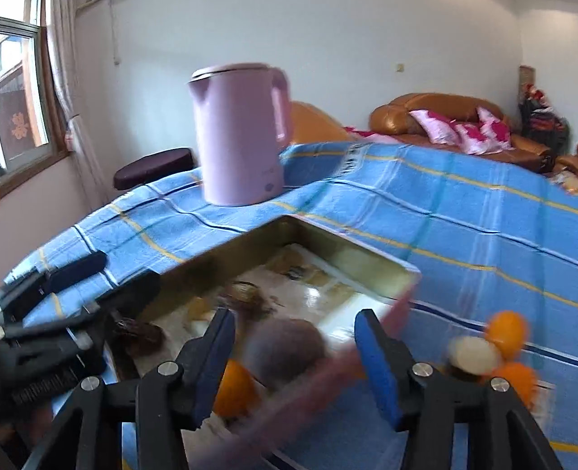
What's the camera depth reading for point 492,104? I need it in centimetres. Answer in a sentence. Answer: Point 492,104 appears at a camera distance of 234.7 cm.
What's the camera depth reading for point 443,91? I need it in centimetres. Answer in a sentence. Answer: Point 443,91 appears at a camera distance of 238.5 cm.
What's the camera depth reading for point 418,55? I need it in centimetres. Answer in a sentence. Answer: Point 418,55 appears at a camera distance of 216.0 cm.
